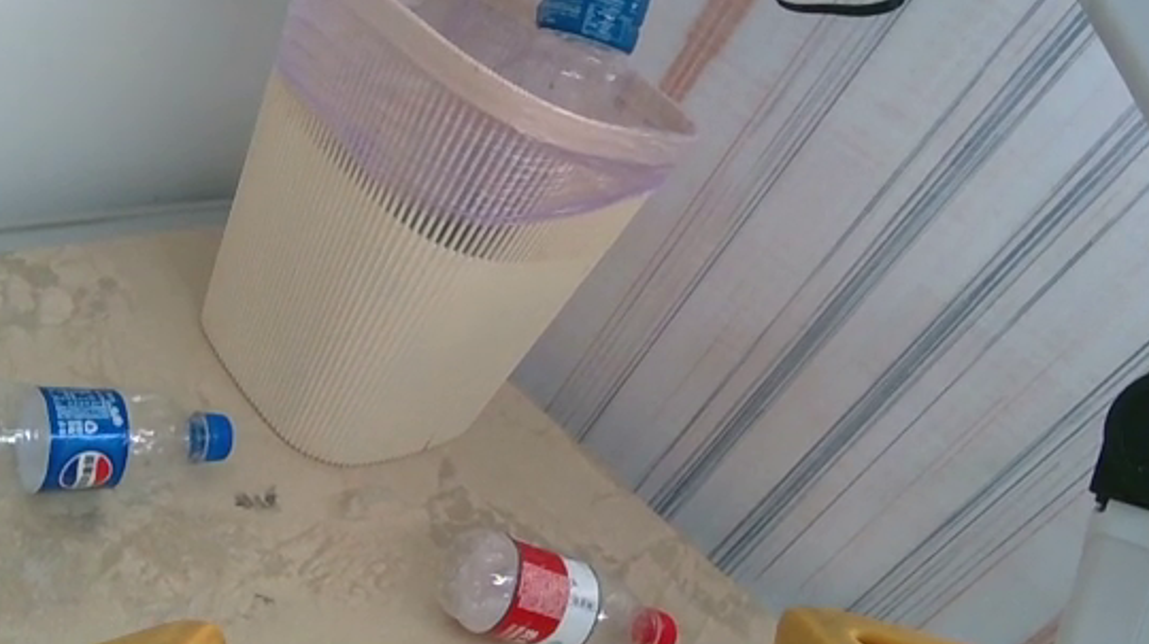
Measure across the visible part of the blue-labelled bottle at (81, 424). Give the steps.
True size ≈ 5.5 cm
Opposite edges: (76, 490), (84, 389)
Apparent size = sqrt((84 - 76)^2 + (490 - 389)^2) = 101 px
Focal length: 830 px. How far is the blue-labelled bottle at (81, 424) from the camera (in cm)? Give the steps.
Depth = focal length * true size / apparent size = 830 * 5.5 / 101 = 45.2 cm
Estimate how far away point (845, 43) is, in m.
0.65
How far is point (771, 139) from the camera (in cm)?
69.4
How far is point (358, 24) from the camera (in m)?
0.45
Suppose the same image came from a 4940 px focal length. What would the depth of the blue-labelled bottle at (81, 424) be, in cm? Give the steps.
Depth = focal length * true size / apparent size = 4940 * 5.5 / 101 = 269.0 cm
